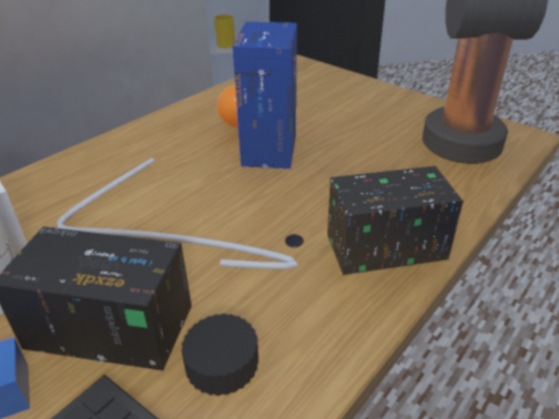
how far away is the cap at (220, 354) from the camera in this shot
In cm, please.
The distance between the lens and the cap at (220, 354) is 39.7 cm.
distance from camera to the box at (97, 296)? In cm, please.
The distance from the camera to the box at (97, 296) is 37.6 cm.
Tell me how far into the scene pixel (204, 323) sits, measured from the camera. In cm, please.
From where the picture was taken, pixel (204, 323) is about 42.2 cm away.
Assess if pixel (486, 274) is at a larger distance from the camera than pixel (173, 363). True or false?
True
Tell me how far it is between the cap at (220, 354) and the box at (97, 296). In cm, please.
The direct distance between the cap at (220, 354) and the box at (97, 296) works out to 10.2 cm.
